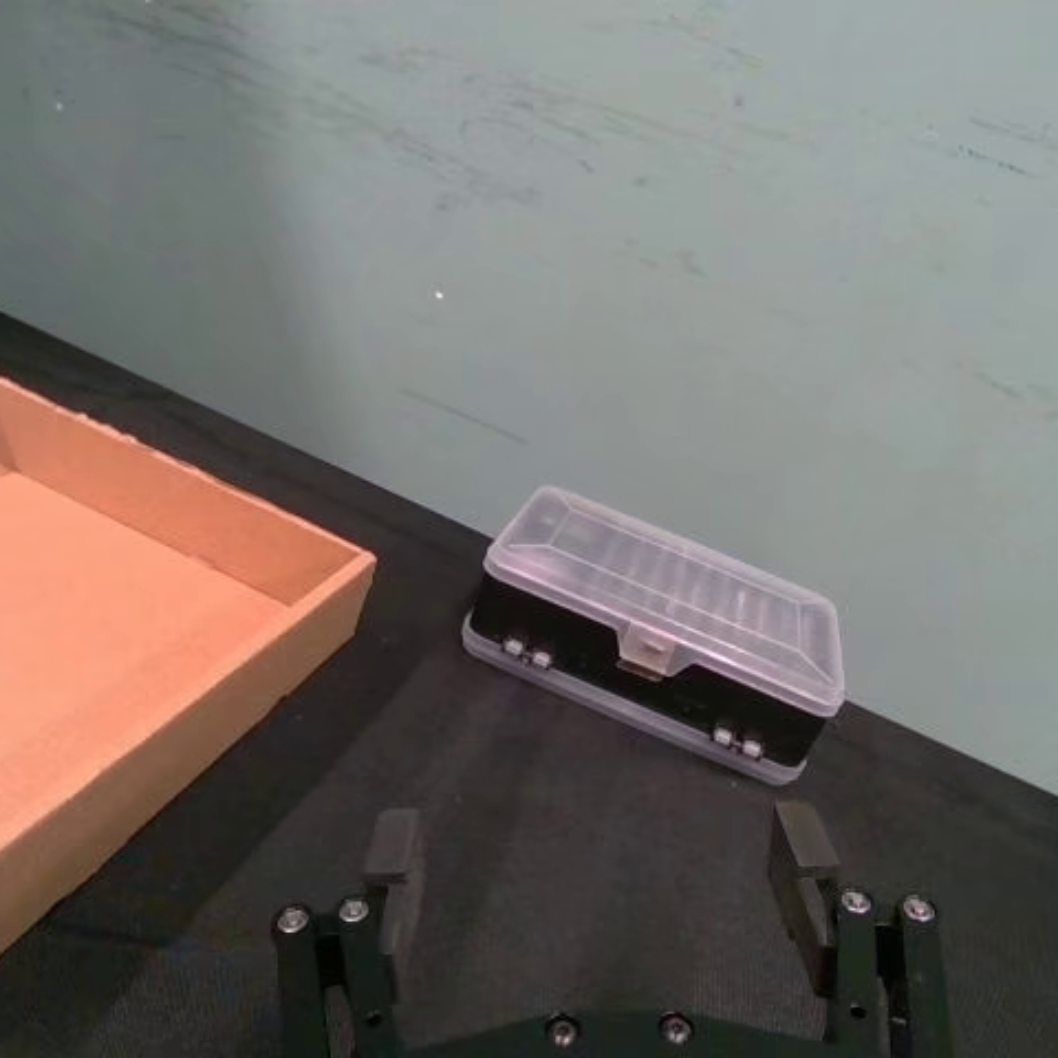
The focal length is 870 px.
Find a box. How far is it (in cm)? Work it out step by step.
Location: (653, 629)
Edge pixels: (487, 558), (838, 708)
Span in the image = sqrt((838 - 487)^2 + (708 - 558)^2) = 382 px
Physical span ≈ 15.0 cm
Distance = focal length * physical span / span in the image = 870 * 15.0 / 382 = 34.2 cm
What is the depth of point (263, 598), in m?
0.358
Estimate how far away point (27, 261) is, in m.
0.837
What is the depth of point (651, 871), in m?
0.297
